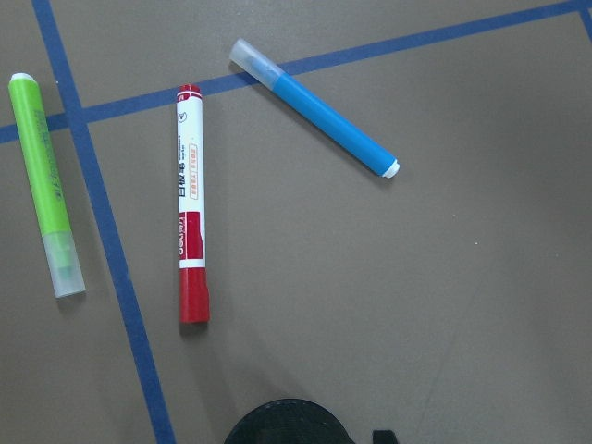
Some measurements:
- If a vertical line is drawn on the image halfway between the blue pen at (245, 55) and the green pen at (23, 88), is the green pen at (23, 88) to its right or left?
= left
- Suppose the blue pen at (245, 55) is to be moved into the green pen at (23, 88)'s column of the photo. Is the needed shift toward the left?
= yes
